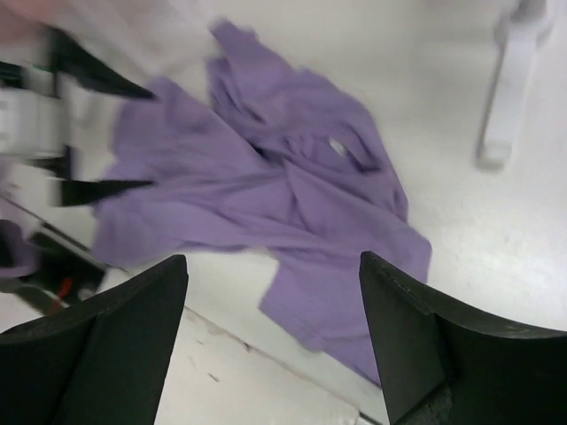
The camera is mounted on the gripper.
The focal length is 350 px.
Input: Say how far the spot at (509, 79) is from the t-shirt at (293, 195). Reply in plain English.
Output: They're about 11.2 inches apart.
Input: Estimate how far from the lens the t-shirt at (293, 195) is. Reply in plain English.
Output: About 17.7 inches.
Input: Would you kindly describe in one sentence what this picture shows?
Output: A crumpled purple cloth lies on a white surface, with dark gripper fingers at the bottom, another dark gripper-like device at the left, and a pale bar-shaped object at the upper right.
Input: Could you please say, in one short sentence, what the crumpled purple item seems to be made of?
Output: It seems to be made of soft fabric.
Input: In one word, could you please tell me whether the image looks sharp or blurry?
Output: Blurry
